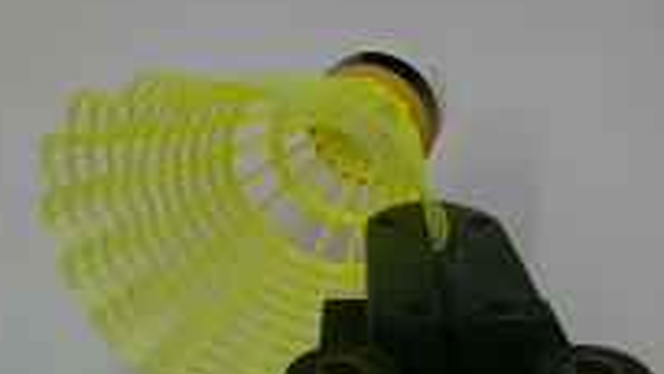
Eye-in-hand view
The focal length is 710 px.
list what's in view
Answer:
A yellow shuttlecock and the black gripper holding it, against a plain grey background.
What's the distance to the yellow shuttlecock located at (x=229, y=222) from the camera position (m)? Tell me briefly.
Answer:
The yellow shuttlecock located at (x=229, y=222) sits about 0.152 metres away.
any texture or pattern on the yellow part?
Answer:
Yes, it's an open mesh with ribs running along it and rows of small holes.
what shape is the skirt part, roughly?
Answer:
It's a flared cone, open at the wide end.
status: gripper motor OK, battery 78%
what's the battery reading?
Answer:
The battery is at 78%.
